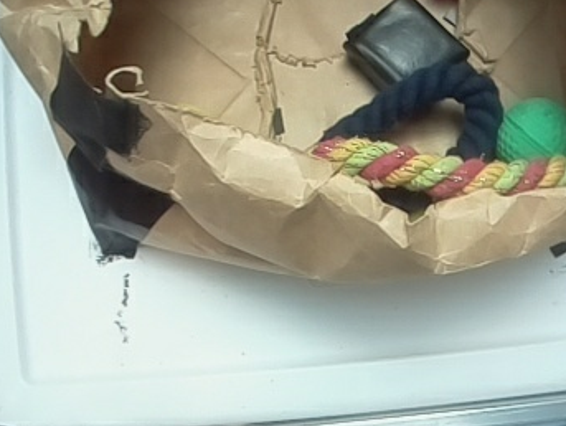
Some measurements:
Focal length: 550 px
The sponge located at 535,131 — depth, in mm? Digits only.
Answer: 254
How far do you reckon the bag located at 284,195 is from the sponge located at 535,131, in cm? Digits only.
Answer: 14.5
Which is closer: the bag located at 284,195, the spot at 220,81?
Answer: bag located at 284,195
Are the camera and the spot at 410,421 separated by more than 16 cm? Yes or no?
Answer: yes
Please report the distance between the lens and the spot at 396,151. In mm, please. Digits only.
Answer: 240
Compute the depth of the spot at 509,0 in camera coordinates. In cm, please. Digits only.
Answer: 30.2
